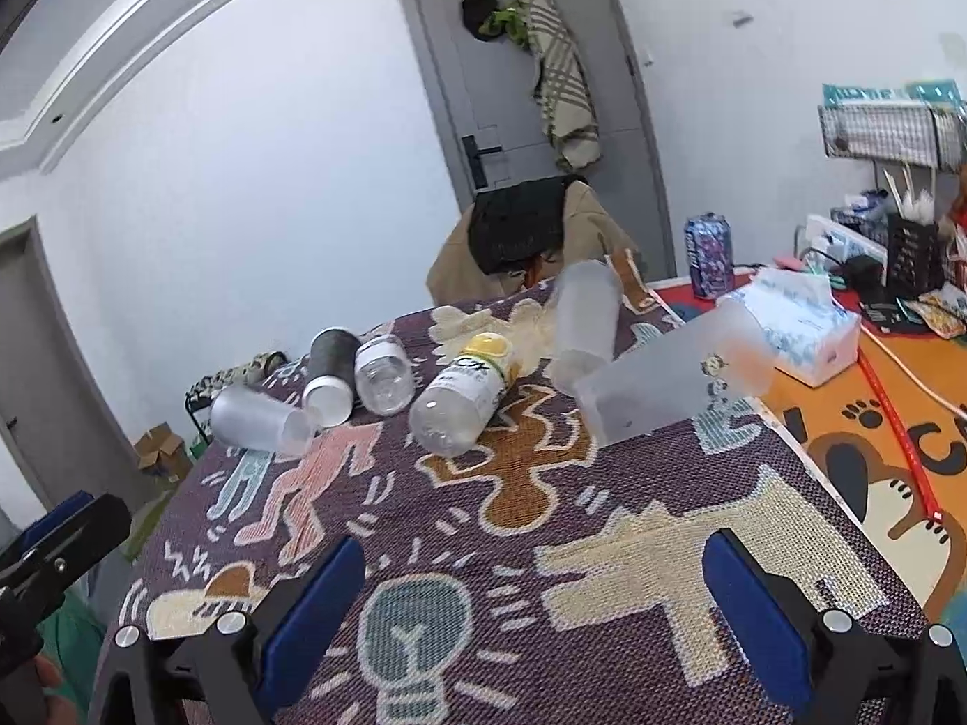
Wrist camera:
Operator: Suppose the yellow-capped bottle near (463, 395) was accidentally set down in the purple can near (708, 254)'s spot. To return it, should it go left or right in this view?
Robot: left
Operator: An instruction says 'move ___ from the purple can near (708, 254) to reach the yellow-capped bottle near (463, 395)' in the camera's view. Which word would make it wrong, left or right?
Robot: right
